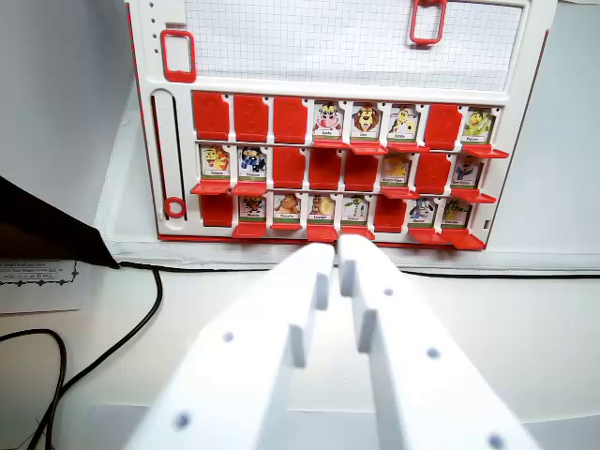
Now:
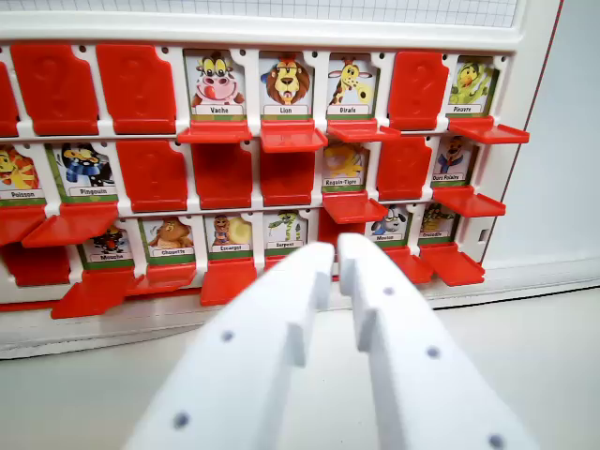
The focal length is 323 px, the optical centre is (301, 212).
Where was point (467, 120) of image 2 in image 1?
[474, 145]
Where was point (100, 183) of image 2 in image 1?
[257, 170]
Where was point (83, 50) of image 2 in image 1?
[267, 99]
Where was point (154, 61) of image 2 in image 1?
[299, 106]
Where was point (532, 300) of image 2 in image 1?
[525, 279]
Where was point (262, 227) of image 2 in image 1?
[341, 204]
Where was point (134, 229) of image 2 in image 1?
[271, 198]
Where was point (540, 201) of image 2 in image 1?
[535, 206]
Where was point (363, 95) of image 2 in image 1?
[409, 127]
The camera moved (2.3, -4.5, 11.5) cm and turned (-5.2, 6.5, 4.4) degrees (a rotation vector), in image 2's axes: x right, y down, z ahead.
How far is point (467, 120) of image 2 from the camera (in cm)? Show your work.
Match in image 1: (474, 145)
Lens distortion: small
Corrected for the turn = (474, 145) rotated by (5.2, -6.5, -4.4) degrees = (426, 107)
Disparity in x = 426 − 467 = -41 px
Pixels from centre = 426 − 301 = 125 px
Depth = (focal length × move right − pixels from centre × move ahead) ÷ disparity = (323 × 2.3 − 125 × 11.5) ÷ (-41) = (742.9 − 1437.5) ÷ (-41) = -694.6 ÷ (-41) = 16.9 cm
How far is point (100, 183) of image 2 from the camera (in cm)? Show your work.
Match in image 1: (257, 170)
Lens distortion: small
Corrected for the turn = (257, 170) rotated by (5.2, -6.5, -4.4) degrees = (214, 144)
Disparity in x = 214 − 100 = 114 px
Pixels from centre = 214 − 301 = -87 px
Depth = (focal length × move right − pixels from centre × move ahead) ÷ disparity = (323 × 2.3 − (-87) × 11.5) ÷ 114 = (742.9 − (-1000.5)) ÷ 114 = 1743.4 ÷ 114 = 15.3 cm
